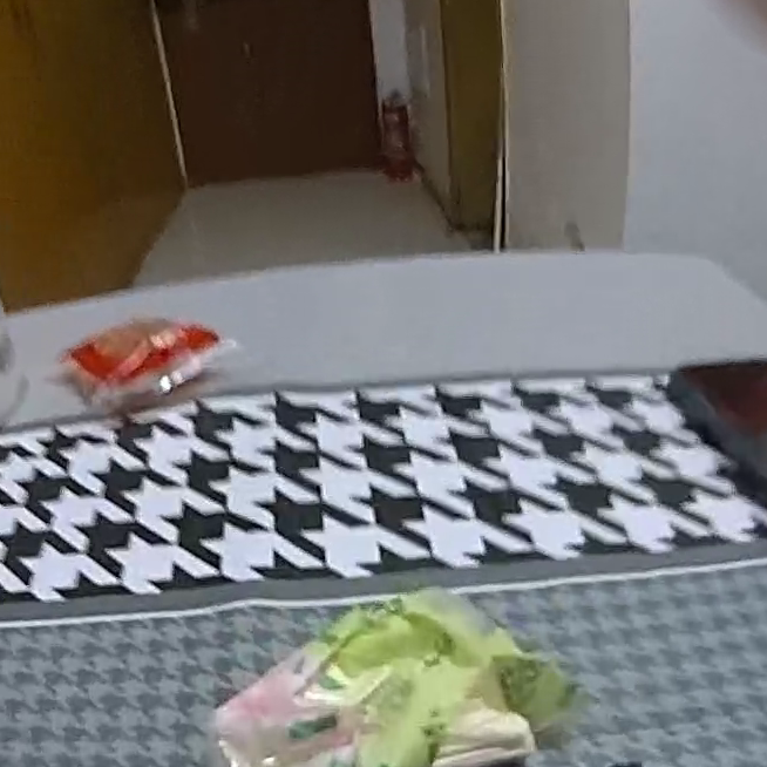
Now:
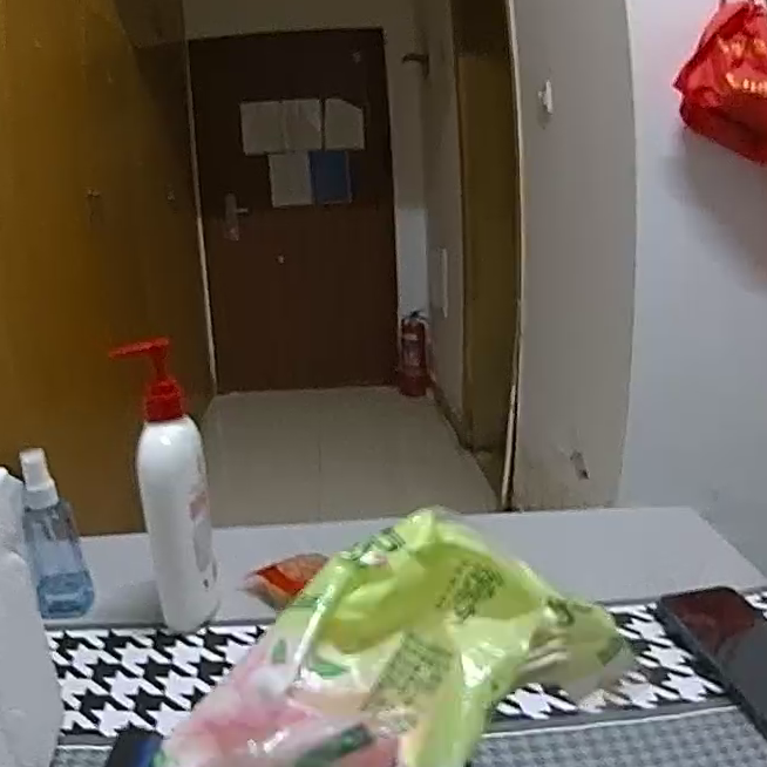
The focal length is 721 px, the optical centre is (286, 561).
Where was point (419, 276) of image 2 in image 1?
[398, 56]
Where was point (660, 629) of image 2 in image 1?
[678, 415]
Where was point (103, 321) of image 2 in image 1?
[38, 122]
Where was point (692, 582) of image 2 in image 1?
[723, 351]
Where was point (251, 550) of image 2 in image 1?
[81, 324]
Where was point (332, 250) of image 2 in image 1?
[302, 36]
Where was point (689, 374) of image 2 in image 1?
[698, 138]
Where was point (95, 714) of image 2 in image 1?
out of view
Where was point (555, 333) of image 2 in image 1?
[542, 98]
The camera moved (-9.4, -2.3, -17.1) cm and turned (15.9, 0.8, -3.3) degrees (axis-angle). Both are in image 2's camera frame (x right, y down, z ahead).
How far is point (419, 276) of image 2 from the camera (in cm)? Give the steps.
In image 1: (398, 56)
Lens distortion: too large to triangulate
Depth ≈ 367.9 cm
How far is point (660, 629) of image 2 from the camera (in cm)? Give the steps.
In image 1: (678, 415)
Lens distortion: too large to triangulate
Depth ≈ 46.0 cm
